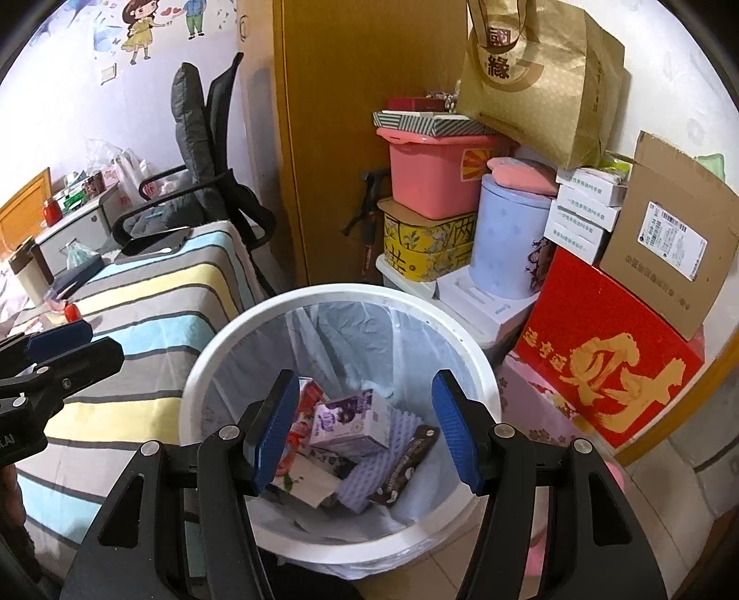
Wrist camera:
Find the white trash bin. Give the pixel, then the depth in m. Format: JSON
Answer: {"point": [208, 365], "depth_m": 0.21}
